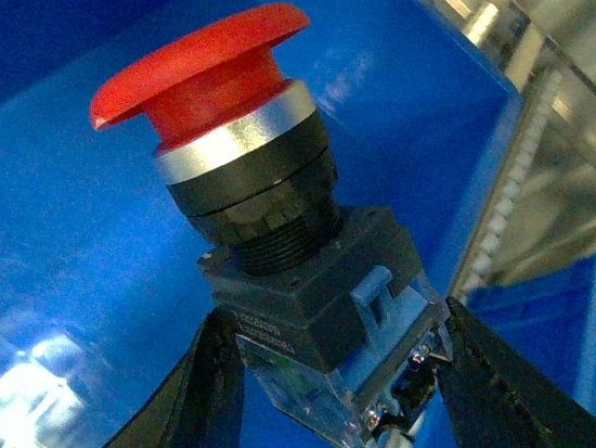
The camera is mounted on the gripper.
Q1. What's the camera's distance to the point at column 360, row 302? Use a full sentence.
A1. Along the camera's viewing axis, the point at column 360, row 302 is 0.075 m out.

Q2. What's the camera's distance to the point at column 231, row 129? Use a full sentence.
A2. Along the camera's viewing axis, the point at column 231, row 129 is 0.067 m out.

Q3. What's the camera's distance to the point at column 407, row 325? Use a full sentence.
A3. Along the camera's viewing axis, the point at column 407, row 325 is 0.085 m out.

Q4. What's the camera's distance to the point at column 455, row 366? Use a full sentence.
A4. Along the camera's viewing axis, the point at column 455, row 366 is 0.084 m out.

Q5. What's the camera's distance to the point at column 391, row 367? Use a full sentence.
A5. Along the camera's viewing axis, the point at column 391, row 367 is 0.082 m out.

